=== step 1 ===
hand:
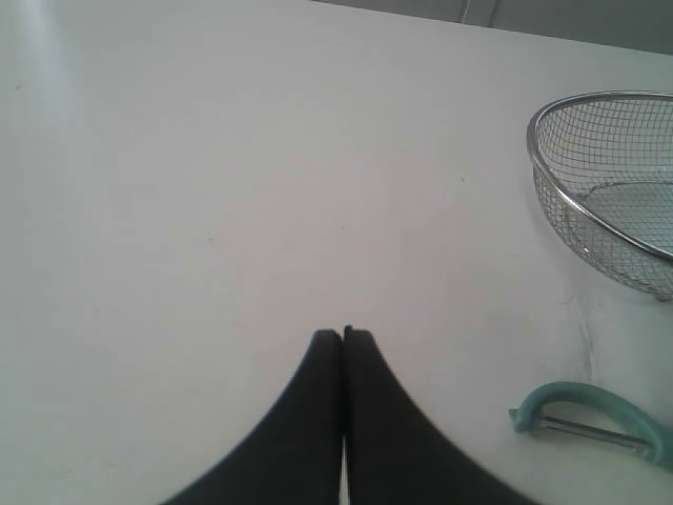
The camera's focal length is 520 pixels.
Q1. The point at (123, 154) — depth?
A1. 38.2 cm

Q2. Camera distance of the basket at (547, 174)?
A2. 33.9 cm

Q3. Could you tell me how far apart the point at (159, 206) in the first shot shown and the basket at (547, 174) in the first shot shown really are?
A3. 25.5 cm

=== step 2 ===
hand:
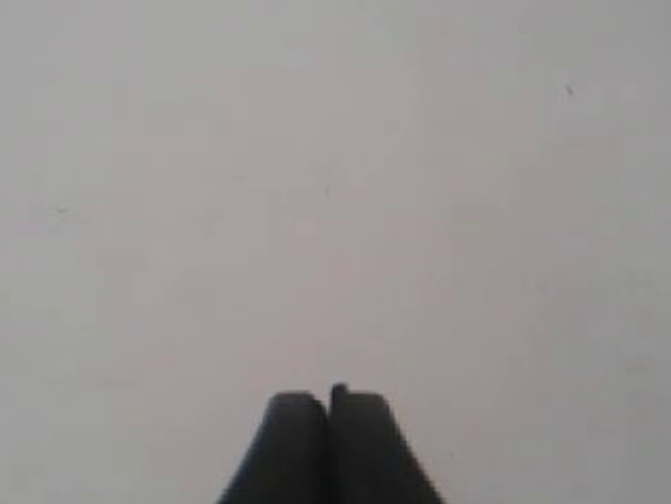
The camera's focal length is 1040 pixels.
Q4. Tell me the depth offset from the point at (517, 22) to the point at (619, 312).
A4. -11.9 cm

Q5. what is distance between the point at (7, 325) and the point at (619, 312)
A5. 18.4 cm

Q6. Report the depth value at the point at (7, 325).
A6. 28.9 cm

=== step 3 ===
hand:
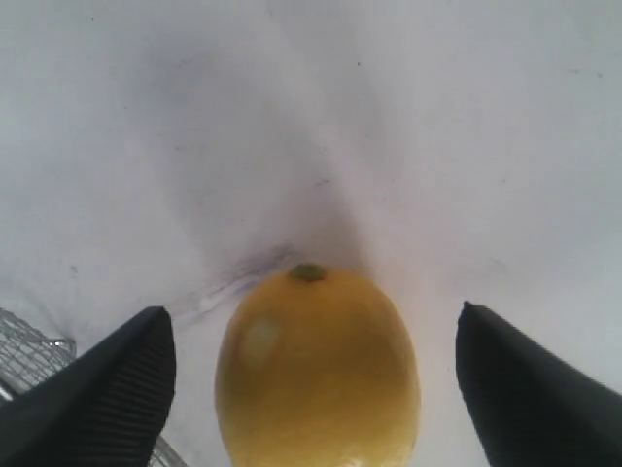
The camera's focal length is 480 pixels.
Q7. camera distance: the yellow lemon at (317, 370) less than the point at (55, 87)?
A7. Yes

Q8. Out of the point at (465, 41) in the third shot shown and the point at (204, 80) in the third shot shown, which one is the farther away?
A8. The point at (204, 80) in the third shot shown

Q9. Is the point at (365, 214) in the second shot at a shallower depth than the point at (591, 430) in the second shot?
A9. No

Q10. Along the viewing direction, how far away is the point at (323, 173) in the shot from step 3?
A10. 15.2 cm

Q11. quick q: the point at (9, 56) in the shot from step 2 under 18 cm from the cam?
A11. No

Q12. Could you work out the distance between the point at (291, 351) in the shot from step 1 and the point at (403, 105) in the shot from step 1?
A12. 30.8 cm

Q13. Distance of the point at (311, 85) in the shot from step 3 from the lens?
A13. 14.8 cm

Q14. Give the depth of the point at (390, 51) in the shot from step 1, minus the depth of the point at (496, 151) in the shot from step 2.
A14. 21.7 cm

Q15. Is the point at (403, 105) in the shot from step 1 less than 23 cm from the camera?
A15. No

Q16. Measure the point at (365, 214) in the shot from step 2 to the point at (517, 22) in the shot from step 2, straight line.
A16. 15.3 cm

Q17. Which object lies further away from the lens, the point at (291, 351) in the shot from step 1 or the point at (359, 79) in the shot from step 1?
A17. The point at (359, 79) in the shot from step 1

